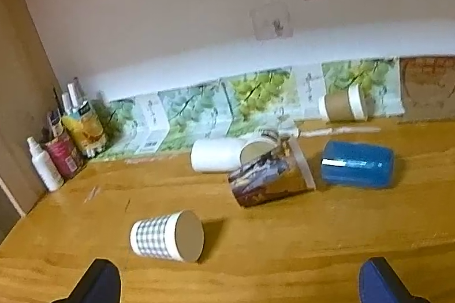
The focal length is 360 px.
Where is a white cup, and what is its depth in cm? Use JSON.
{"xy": [166, 236], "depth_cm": 44.3}
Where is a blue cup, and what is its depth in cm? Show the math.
Pixel: (349, 163)
Opposite edges: (354, 186), (359, 143)
Span in pixels = √((359 − 354)² + (186 − 143)²) = 43 px
True span ≈ 6.2 cm
Distance from the camera = focal length × true span / span in pixels = 360 × 6.2 / 43 = 51.9 cm
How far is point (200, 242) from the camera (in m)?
0.48
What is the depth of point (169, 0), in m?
0.65
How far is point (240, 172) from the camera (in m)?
0.52
